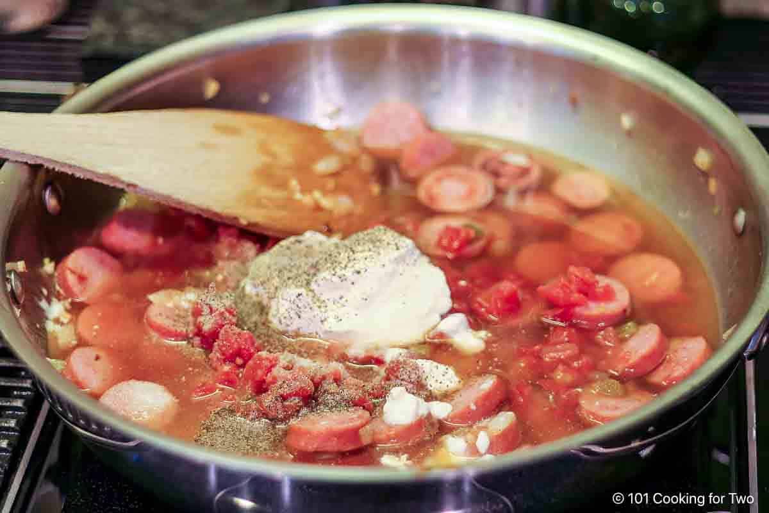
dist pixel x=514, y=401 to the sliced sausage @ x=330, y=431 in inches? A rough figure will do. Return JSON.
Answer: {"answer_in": 3}
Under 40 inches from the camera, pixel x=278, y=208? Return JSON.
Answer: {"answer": true}
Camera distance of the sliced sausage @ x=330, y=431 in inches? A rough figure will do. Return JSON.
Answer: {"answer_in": 21}
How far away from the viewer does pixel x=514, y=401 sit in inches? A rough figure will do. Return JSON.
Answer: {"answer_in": 23}
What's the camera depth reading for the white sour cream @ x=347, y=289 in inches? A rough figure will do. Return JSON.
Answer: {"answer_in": 24}
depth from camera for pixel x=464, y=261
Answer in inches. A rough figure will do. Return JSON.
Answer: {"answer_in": 26}
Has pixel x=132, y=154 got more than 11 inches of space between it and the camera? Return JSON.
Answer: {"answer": true}
